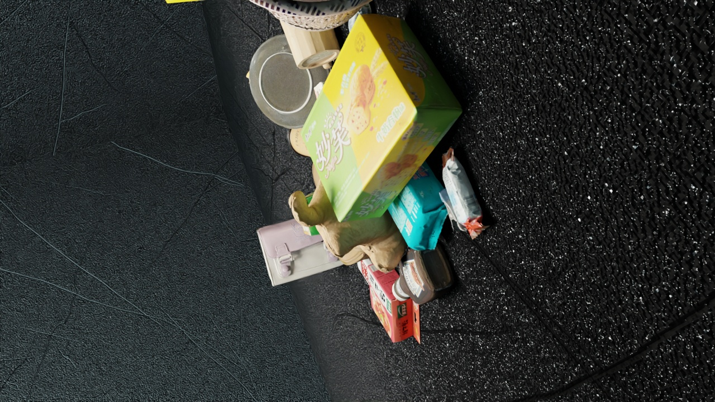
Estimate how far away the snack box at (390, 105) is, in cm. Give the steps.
Edges: (427, 53), (323, 187)
Physical size ≈ 21.0 cm
Size in the image = √((427 − 323)² + (187 − 53)²) = 170 px
Focal length ≈ 510 px
Depth = focal length × physical size / size in the image = 510 × 21.0 / 170 = 63.0 cm
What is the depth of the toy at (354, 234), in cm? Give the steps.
Edges: (288, 201), (404, 253)
Physical size ≈ 18.4 cm
Size in the image = √((404 − 288)² + (253 − 201)²) = 127 px
Depth = focal length × physical size / size in the image = 510 × 18.4 / 127 = 73.9 cm
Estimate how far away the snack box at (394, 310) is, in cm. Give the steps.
Edges: (370, 263), (418, 343)
Physical size ≈ 17.1 cm
Size in the image = √((418 − 370)² + (343 − 263)²) = 93 px
Depth = focal length × physical size / size in the image = 510 × 17.1 / 93 = 93.8 cm
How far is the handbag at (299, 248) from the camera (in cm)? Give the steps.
Edges: (271, 283), (342, 263)
Physical size ≈ 18.1 cm
Size in the image = √((342 − 271)² + (283 − 263)²) = 74 px
Depth = focal length × physical size / size in the image = 510 × 18.1 / 74 = 124.7 cm
